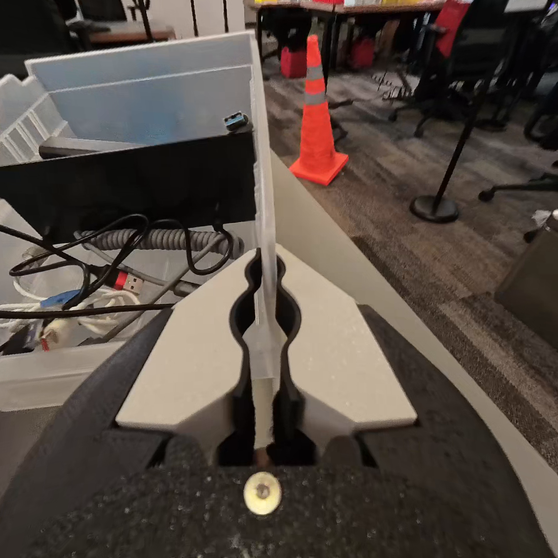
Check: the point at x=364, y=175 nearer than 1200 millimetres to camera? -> No
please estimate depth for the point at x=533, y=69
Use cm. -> Estimated at 245.6 centimetres.
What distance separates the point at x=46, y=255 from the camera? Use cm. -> Somewhere near 22.4 centimetres.
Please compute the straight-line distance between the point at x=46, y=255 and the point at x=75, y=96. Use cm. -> Looks like 17.8 centimetres.
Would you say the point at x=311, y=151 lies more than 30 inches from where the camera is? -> Yes
